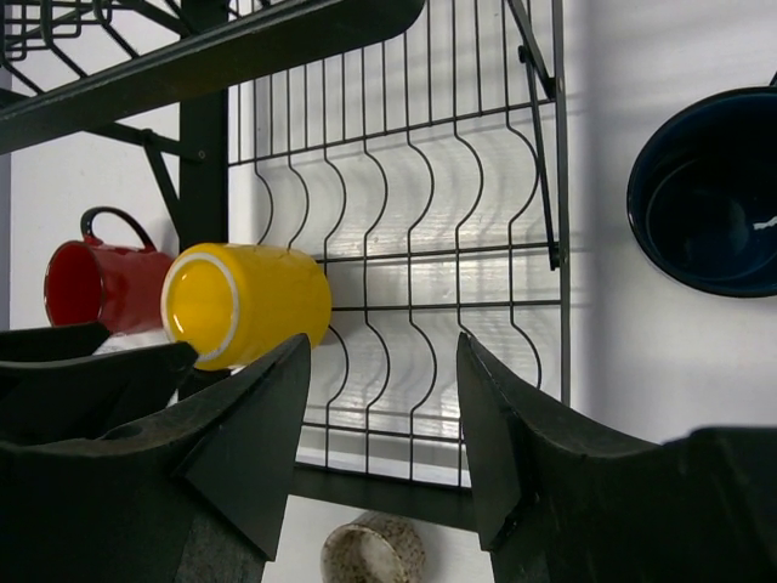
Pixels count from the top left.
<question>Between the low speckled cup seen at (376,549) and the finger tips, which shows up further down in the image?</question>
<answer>the low speckled cup seen at (376,549)</answer>
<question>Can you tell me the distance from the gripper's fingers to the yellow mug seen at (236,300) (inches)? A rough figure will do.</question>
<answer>around 7 in</answer>
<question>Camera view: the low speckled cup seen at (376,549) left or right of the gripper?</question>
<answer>left</answer>
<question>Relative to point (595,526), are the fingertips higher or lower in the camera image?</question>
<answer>higher</answer>
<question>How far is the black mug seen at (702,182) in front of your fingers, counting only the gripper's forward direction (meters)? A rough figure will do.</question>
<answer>around 0.14 m</answer>
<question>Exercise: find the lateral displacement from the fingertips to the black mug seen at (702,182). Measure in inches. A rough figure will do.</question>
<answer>7 in right</answer>
